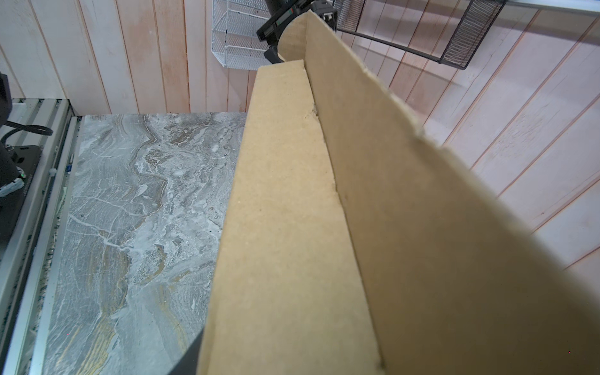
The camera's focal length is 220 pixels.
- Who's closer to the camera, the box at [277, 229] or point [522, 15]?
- the box at [277, 229]
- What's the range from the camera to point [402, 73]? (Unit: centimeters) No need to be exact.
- 60 cm
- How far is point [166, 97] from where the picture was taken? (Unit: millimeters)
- 598 mm
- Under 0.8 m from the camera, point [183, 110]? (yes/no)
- yes
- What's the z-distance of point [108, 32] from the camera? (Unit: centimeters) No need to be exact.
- 46 cm
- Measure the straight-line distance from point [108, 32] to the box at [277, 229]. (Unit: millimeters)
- 680 mm
